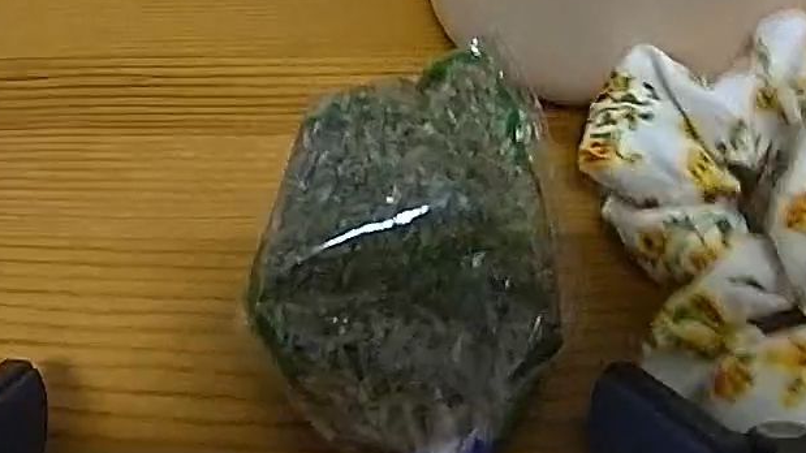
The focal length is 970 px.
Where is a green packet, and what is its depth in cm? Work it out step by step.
Location: (401, 285)
Opposite edges: (267, 350), (561, 318)
Apparent size = √((561 - 267)² + (350 - 318)²) = 296 px
Actual size ≈ 4.7 cm
Distance from the camera = focal length × actual size / apparent size = 970 × 4.7 / 296 = 15.4 cm
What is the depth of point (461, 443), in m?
0.140
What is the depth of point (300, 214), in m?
0.152
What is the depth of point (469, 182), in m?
0.154
